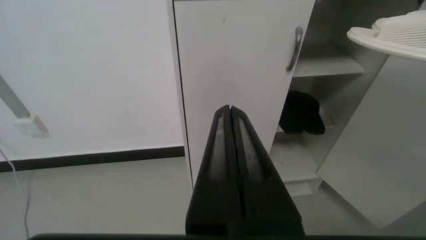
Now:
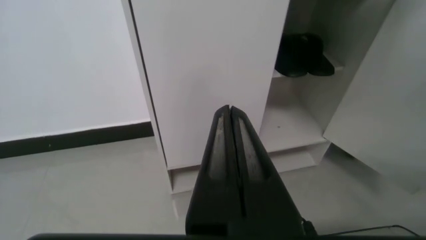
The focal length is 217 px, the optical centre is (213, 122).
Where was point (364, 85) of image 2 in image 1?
[347, 144]
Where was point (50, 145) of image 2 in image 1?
[103, 159]
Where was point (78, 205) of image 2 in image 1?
[124, 209]
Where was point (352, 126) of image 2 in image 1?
[338, 171]
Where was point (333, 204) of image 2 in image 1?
[321, 229]
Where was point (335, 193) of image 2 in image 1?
[324, 220]
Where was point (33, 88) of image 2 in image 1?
[98, 121]
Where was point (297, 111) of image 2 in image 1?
[299, 148]
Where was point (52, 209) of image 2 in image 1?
[106, 210]
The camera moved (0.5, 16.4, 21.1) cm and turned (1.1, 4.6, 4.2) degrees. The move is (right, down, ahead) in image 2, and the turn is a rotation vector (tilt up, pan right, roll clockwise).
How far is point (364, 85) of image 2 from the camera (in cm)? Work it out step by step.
In image 1: (347, 144)
Lens distortion: small
Corrected for the turn = (347, 144) rotated by (-1.1, -4.6, -4.2) degrees = (326, 138)
Parallax in y = 138 - 85 = 53 px
Pixels from centre = 138 - 122 = 16 px
Depth = (focal length * move down - pixels from centre * move ahead) / parallax = (217 * 16.4 - 16 * 21.1) / 53 = (3558.8 - 337.6) / 53 = 3221.2 / 53 = 60.8 cm
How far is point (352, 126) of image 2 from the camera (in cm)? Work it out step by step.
In image 1: (338, 171)
Lens distortion: small
Corrected for the turn = (338, 171) rotated by (-1.1, -4.6, -4.2) degrees = (319, 165)
Parallax in y = 165 - 126 = 39 px
Pixels from centre = 165 - 122 = 43 px
Depth = (focal length * move down - pixels from centre * move ahead) / parallax = (217 * 16.4 - 43 * 21.1) / 39 = (3558.8 - 907.3) / 39 = 2651.5 / 39 = 68.0 cm
